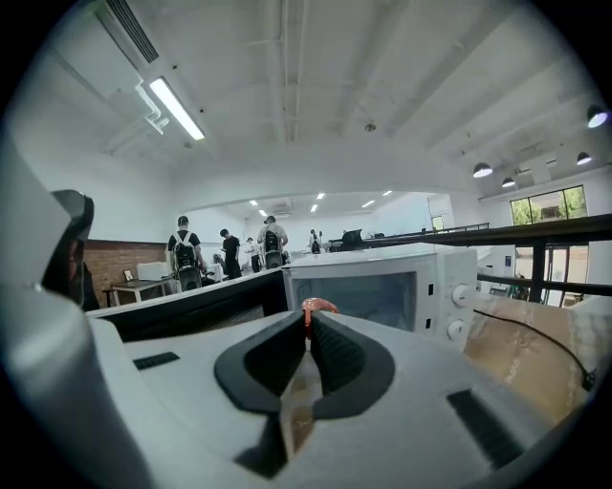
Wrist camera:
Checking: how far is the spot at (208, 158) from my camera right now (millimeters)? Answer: About 2696mm from the camera.
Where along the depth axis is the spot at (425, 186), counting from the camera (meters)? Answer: Somewhere near 3.241m.
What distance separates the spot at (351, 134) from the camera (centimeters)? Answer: Depth: 288.3cm.
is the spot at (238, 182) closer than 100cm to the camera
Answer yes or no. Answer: No
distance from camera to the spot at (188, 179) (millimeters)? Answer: The depth is 2678mm.
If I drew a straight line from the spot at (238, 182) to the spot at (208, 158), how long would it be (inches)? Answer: About 41.6in.
